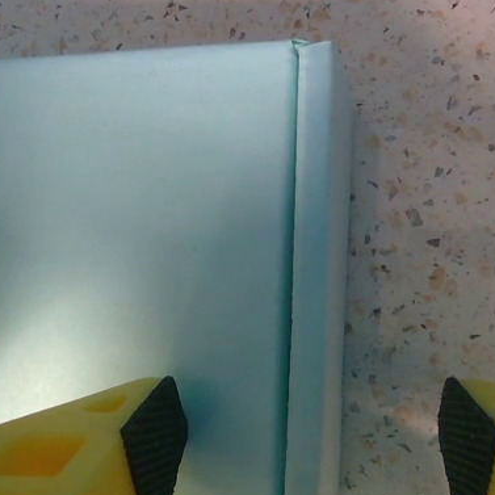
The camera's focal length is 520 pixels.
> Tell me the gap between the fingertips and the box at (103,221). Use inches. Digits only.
2.1
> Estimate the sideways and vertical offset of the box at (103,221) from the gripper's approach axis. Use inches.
left by 1.6, up by 1.0
